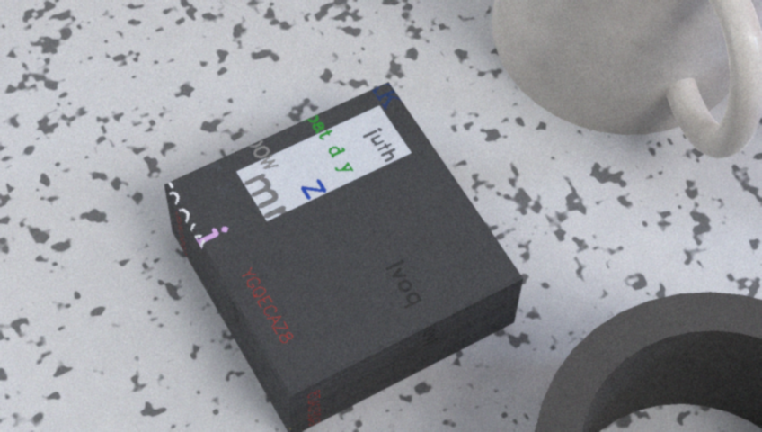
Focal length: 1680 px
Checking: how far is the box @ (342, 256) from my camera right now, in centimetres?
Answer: 47.5
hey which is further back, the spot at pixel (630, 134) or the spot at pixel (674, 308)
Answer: spot at pixel (630, 134)
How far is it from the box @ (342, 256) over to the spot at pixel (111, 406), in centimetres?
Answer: 8.0
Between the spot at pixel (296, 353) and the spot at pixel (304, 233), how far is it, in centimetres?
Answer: 3.8
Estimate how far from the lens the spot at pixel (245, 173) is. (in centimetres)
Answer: 48.8
